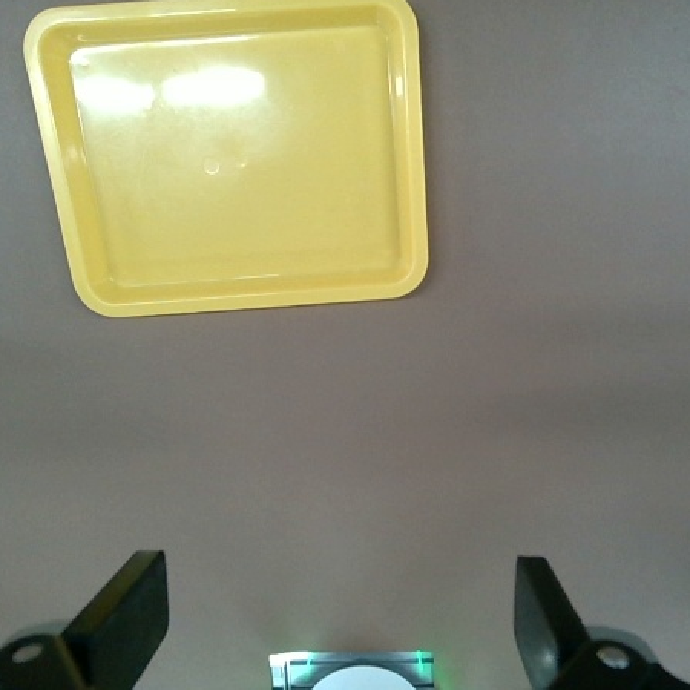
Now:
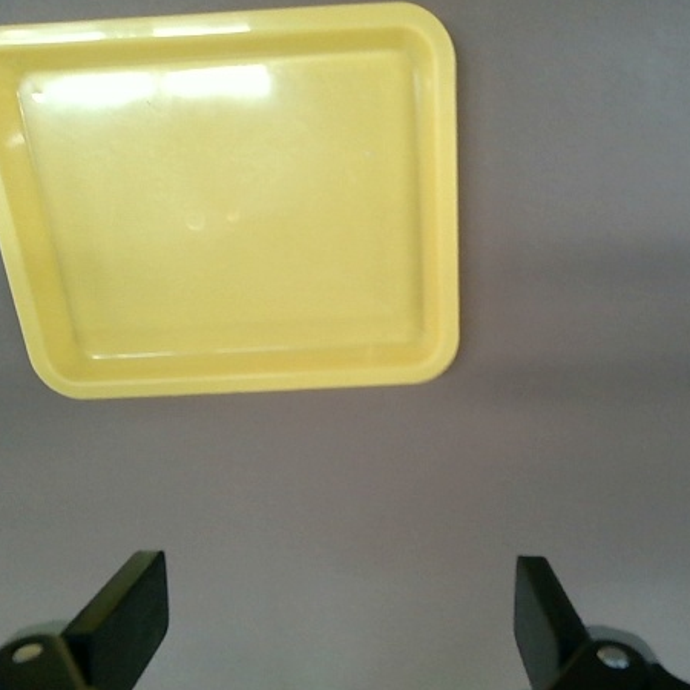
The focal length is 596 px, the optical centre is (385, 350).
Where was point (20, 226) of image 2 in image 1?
[70, 170]
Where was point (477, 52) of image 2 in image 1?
[436, 25]
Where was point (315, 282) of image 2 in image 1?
[310, 217]
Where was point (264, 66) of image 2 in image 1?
[267, 39]
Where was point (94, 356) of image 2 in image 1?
[127, 282]
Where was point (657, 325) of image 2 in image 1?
[593, 249]
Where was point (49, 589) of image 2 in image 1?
[83, 498]
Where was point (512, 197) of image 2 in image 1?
[469, 142]
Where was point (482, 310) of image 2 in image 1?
[447, 238]
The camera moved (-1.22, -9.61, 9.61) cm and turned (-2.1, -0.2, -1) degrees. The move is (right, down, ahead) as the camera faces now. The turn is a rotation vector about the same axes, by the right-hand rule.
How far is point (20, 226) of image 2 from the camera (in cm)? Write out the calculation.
Match in image 1: (70, 170)
Lens distortion: small
Corrected for the turn = (70, 170) rotated by (2.1, 0.2, 1) degrees = (72, 141)
Disparity in y = 141 - 226 = -85 px
Pixels from centre = 141 - 350 = -209 px
Depth = (focal length × move down - pixels from centre × move ahead) / disparity = (596 × (-9.61) - (-209) × 9.61) / (-85) = (-5727.56 - (-2008.49)) / (-85) = -3719.07 / (-85) = 43.8 cm
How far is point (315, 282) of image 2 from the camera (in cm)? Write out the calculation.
Match in image 1: (310, 217)
Lens distortion: small
Corrected for the turn = (310, 217) rotated by (2.1, 0.2, 1) degrees = (314, 193)
Disparity in y = 193 - 282 = -89 px
Pixels from centre = 193 - 350 = -157 px
Depth = (focal length × move down - pixels from centre × move ahead) / disparity = (596 × (-9.61) - (-157) × 9.61) / (-89) = (-5727.56 - (-1508.77)) / (-89) = -4218.79 / (-89) = 47.4 cm
